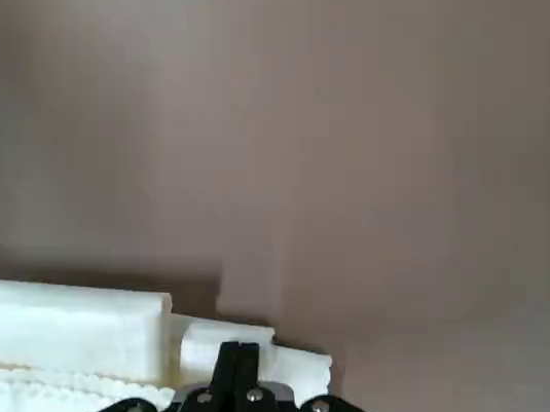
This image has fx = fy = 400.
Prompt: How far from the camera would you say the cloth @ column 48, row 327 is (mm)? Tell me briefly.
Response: It's roughly 150 mm from the lens.

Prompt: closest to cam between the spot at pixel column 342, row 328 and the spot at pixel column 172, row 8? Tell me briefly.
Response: Going with the spot at pixel column 342, row 328.

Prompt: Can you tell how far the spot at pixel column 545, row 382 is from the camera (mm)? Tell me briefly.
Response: It's roughly 148 mm from the lens.

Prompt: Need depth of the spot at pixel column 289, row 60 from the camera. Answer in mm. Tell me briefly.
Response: The depth is 173 mm.

